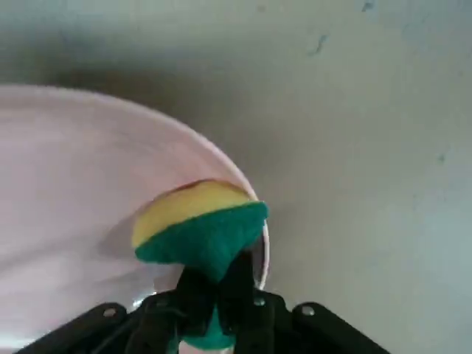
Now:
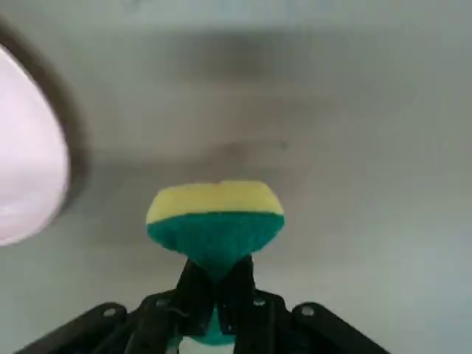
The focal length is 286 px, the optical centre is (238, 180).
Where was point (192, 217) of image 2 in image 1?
moved
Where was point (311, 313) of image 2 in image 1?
on the gripper
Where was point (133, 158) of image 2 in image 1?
[303, 224]
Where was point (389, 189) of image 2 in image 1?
out of view
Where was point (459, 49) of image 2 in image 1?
out of view
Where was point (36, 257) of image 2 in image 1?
out of view
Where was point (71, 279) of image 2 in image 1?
out of view
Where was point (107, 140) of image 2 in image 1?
[277, 214]
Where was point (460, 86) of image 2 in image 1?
out of view
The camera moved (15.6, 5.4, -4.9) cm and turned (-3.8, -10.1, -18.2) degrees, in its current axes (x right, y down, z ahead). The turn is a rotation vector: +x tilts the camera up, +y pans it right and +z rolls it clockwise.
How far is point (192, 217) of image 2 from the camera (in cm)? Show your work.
In image 1: it moved, so can't triangulate
Estimated depth ≈ 13.4 cm
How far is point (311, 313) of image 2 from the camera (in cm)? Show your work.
In image 1: it moves with the camera, so can't triangulate
Estimated depth ≈ 9.6 cm
